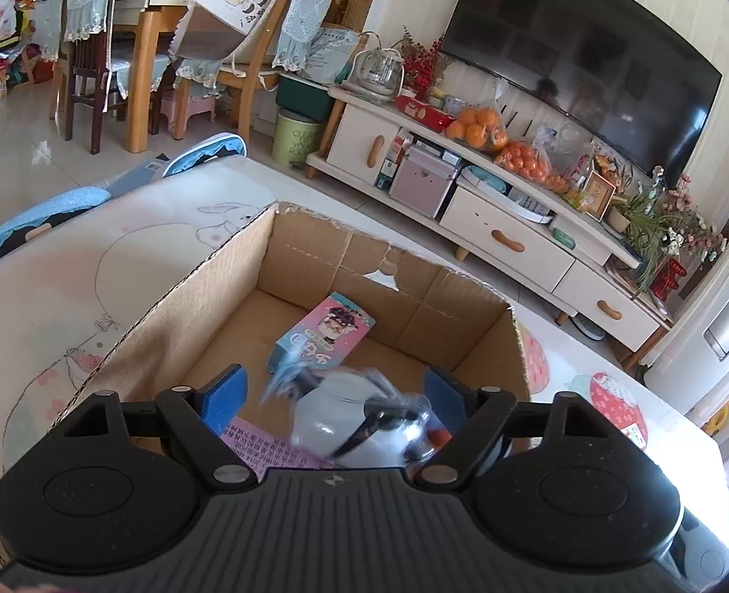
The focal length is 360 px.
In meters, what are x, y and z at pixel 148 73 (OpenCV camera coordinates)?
(-0.847, -0.887, 1.005)

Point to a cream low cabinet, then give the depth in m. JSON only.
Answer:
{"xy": [496, 226], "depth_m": 1.204}

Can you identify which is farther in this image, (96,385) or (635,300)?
(635,300)

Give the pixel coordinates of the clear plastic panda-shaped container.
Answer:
[353, 426]

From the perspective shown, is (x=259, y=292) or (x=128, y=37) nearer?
(x=259, y=292)

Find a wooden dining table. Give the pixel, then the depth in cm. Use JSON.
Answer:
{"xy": [153, 35], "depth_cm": 89.0}

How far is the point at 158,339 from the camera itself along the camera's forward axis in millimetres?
161

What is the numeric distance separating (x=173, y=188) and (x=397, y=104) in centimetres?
105.2

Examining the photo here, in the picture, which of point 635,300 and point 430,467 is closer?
point 430,467

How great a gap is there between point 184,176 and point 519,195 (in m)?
1.15

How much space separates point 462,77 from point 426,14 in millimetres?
328

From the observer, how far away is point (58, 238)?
10.38 inches

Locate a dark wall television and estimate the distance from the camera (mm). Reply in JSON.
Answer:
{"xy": [582, 73], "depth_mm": 970}

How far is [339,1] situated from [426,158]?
974 millimetres

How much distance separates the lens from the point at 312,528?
0.05 m

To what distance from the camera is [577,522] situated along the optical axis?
1.78 inches

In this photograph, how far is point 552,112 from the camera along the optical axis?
113.9 cm

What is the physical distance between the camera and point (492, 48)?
1069mm

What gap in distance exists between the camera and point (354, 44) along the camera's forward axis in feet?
4.12

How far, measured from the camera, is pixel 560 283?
1.20 metres

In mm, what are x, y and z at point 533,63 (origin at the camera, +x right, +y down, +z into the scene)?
(680, -886, 1038)

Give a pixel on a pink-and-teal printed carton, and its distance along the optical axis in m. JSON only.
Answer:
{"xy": [324, 336], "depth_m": 0.252}
